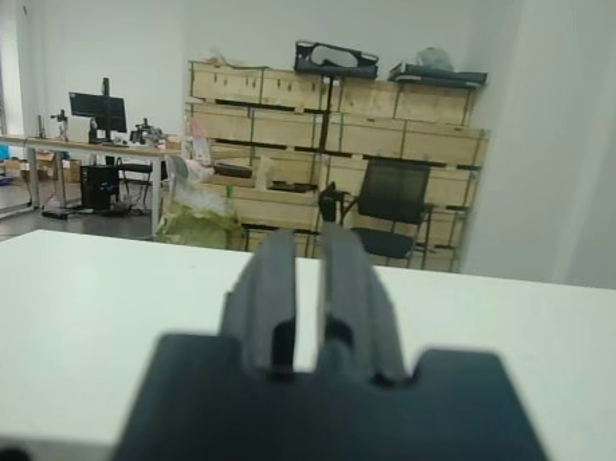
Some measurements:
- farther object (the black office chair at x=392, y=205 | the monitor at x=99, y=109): The monitor.
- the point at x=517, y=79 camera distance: 237 cm.
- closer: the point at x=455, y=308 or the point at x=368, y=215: The point at x=455, y=308.
